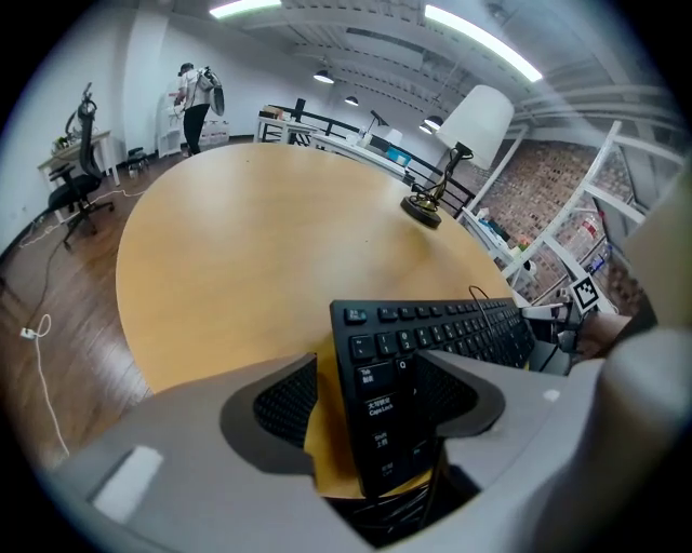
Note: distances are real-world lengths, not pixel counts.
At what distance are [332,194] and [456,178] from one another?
16.021 feet

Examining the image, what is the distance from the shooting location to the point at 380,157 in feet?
4.65

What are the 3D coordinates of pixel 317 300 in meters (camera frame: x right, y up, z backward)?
(-0.030, -0.024, -0.146)

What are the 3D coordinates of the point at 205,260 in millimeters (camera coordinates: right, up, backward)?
(-137, 13, -126)

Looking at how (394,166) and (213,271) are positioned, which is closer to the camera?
(213,271)

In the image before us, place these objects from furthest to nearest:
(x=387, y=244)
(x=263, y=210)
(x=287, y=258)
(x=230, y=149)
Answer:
(x=230, y=149) > (x=387, y=244) > (x=263, y=210) > (x=287, y=258)

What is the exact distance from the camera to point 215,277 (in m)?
0.12

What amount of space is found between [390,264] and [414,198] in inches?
13.53

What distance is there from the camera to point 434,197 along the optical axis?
40.6 cm

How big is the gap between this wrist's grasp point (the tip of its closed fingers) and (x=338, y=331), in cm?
2.1

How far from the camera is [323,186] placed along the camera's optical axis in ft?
1.13

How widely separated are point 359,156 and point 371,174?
2.294 feet

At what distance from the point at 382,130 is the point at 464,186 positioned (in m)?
3.39

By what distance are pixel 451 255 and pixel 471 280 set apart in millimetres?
77

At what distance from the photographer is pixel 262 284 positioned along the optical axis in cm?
13.5

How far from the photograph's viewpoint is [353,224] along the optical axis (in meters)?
0.27

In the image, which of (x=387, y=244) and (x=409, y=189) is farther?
(x=409, y=189)

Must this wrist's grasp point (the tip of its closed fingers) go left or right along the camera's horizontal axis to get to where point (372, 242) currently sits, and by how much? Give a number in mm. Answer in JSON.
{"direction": "right", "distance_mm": 26}

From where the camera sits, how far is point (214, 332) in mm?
94

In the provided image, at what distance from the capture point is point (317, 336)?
12.4 centimetres

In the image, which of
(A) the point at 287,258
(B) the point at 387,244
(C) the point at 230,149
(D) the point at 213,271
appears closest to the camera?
(D) the point at 213,271

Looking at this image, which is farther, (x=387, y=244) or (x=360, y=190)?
(x=360, y=190)

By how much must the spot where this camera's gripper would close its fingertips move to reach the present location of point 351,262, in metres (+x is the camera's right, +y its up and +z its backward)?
(-0.006, 0.068, -0.090)

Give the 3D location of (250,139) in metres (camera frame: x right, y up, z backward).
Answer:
(-2.700, 3.653, -3.253)

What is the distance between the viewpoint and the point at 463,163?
11.039 ft

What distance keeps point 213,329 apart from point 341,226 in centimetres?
21.0
